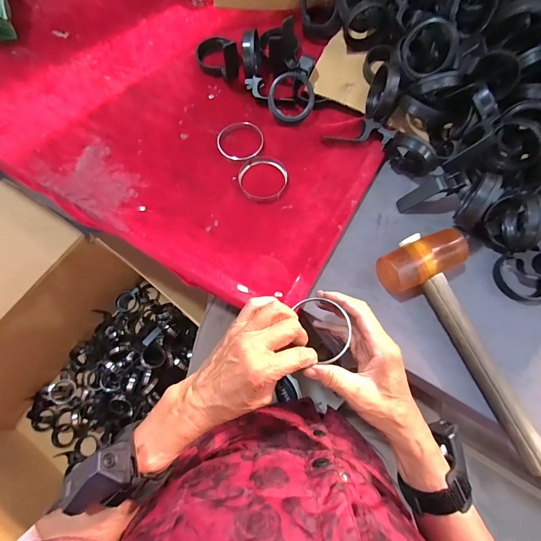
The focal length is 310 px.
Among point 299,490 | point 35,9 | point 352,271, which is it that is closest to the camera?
point 299,490

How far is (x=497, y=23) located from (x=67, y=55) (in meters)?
0.703

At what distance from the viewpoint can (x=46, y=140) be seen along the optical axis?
1.648 feet

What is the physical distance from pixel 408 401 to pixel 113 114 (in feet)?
1.944

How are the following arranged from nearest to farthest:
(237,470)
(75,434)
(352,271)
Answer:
(237,470), (352,271), (75,434)

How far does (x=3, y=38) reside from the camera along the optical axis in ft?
1.867

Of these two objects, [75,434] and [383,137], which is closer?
[383,137]

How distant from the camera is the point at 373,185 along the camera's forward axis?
18.87 inches

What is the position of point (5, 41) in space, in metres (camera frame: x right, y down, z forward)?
(-0.489, -0.423, 0.573)

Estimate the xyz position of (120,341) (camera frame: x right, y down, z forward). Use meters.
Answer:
(-0.510, 0.242, 1.055)

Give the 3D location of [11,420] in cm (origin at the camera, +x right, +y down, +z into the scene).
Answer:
(-82.0, 47.3, 98.2)

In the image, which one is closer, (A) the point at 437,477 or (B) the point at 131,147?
(A) the point at 437,477

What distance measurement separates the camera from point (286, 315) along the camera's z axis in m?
0.303

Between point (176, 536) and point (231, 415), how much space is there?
0.308ft

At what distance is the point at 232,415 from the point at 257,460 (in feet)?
0.192

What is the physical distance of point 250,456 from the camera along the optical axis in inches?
12.52

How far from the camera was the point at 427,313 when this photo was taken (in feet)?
1.391

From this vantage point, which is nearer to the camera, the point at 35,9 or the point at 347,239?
the point at 347,239

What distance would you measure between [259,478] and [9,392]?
1042mm

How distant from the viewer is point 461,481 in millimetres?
302

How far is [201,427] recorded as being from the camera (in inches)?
11.54

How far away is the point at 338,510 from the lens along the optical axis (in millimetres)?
238

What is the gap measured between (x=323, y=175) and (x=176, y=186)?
22.4 centimetres
